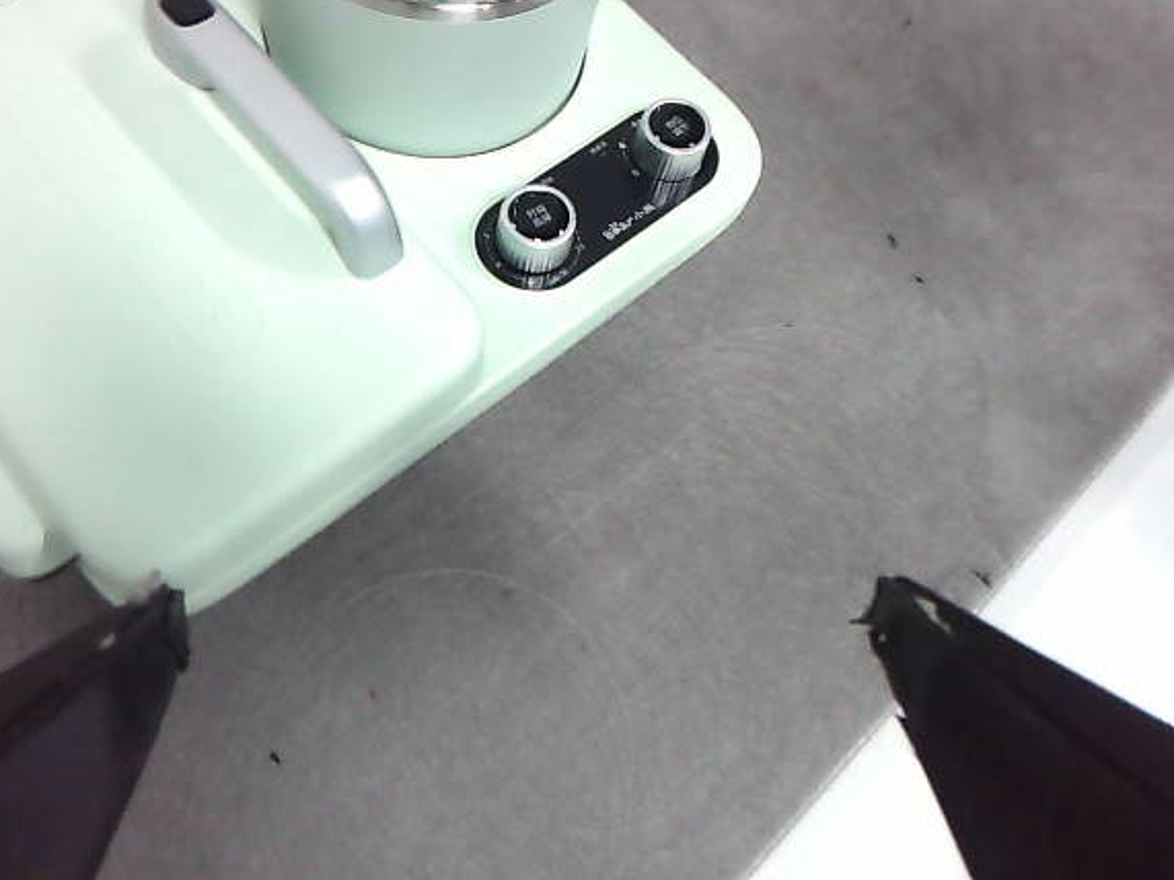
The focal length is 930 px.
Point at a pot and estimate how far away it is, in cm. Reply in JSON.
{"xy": [424, 60], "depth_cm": 36.9}
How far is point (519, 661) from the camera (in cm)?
39.2
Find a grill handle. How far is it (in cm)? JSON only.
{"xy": [280, 128], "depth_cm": 33.6}
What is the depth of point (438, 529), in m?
0.41
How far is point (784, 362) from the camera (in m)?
0.47
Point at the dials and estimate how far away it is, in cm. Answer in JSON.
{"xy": [537, 233], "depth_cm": 39.5}
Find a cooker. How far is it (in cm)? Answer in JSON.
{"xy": [128, 305], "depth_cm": 34.1}
